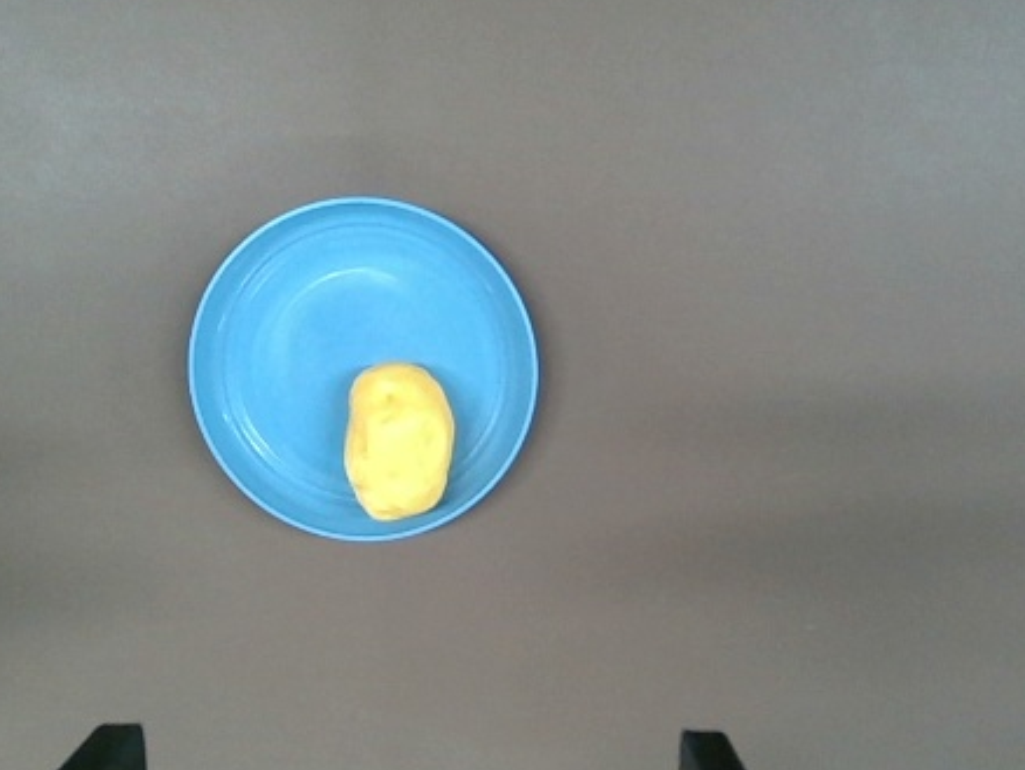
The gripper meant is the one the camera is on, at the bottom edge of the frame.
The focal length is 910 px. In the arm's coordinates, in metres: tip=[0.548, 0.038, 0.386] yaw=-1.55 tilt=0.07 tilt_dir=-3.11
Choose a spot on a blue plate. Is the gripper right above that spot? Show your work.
Blue plate: pixel (342, 286)
Spot straight below the gripper: (455, 398)
Offset right in the picture ≈ -0.064 m
Offset up in the picture ≈ 0.066 m
Picture right, in the arm's axes = (cos(yaw), sin(yaw)) = (cos(-1.55), sin(-1.55)) = (0.021, -1.000)
Picture up, in the arm's axes = (-sin(yaw), cos(yaw)) = (1.000, 0.021)
Move = offset right × picture right + offset up × picture up = -0.064 × (0.021, -1.000) + 0.066 × (1.000, 0.021) = (0.065, 0.065) m
New position = tip + move = (0.548, 0.038) + (0.065, 0.065) = (0.613, 0.103) m
Distance to move = √(0.065² + 0.065²) = 0.092 m
Lined up (within 0.02 m)? 0.092 ≥ 0.02, so no
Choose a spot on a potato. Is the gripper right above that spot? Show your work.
Potato: pixel (399, 436)
Spot straight below the gripper: (455, 398)
Offset right in the picture ≈ -0.030 m
Offset up in the picture ≈ -0.013 m
Picture right, in the arm's axes = (cos(yaw), sin(yaw)) = (cos(-1.55), sin(-1.55)) = (0.021, -1.000)
Picture up, in the arm's axes = (-sin(yaw), cos(yaw)) = (1.000, 0.021)
Move = offset right × picture right + offset up × picture up = -0.030 × (0.021, -1.000) + (-0.013) × (1.000, 0.021) = (-0.014, 0.030) m
New position = tip + move = (0.548, 0.038) + (-0.014, 0.030) = (0.534, 0.068) m
Distance to move = √((-0.014)² + 0.030²) = 0.033 m
Lined up (within 0.02 m)? 0.033 ≥ 0.02, so no
